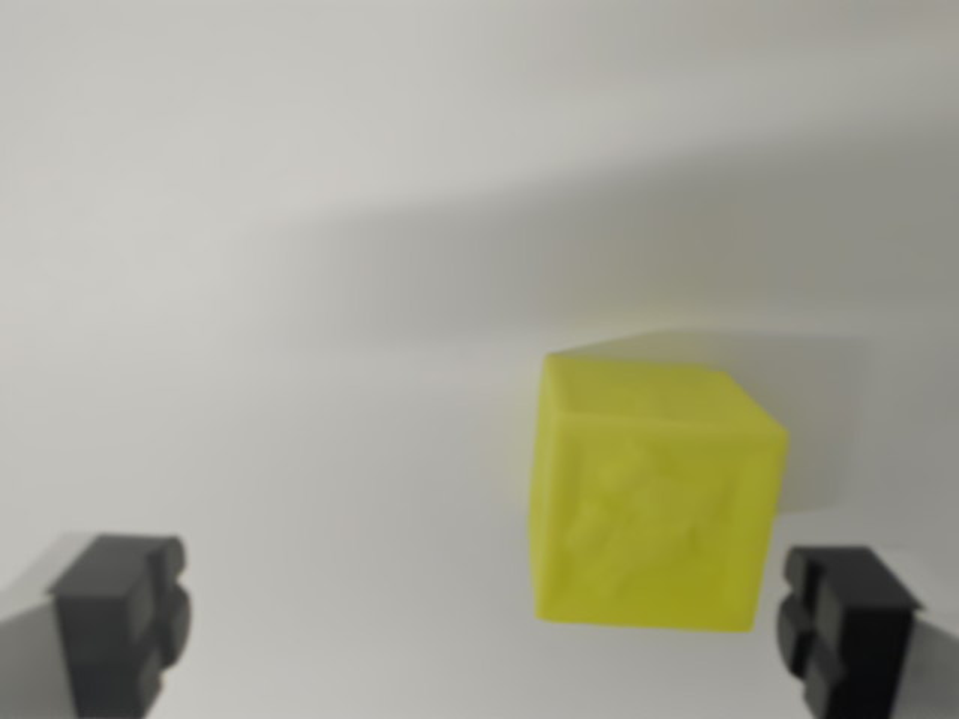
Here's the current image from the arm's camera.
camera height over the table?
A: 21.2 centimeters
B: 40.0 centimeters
A: 21.2 centimeters
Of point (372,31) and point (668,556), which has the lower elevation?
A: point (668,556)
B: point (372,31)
B: point (372,31)
